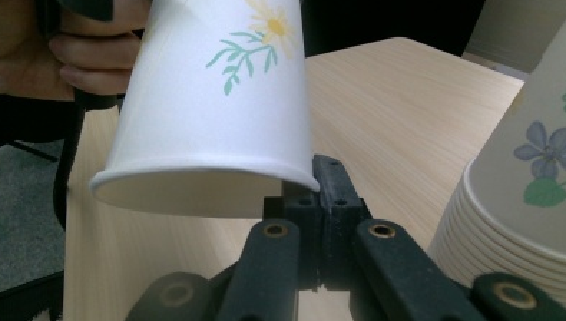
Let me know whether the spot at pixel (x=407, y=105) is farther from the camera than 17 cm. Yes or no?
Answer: Yes.
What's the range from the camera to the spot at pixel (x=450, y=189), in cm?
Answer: The camera is 28.9 cm from the spot at pixel (x=450, y=189).
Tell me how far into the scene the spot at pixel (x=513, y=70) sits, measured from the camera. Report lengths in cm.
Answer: I'd estimate 138.1 cm.
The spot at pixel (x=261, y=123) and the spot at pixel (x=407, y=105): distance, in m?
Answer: Approximately 0.375 m.
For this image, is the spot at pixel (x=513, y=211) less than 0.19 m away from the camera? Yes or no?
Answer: Yes.
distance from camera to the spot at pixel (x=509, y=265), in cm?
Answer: I'd say 13.6 cm.
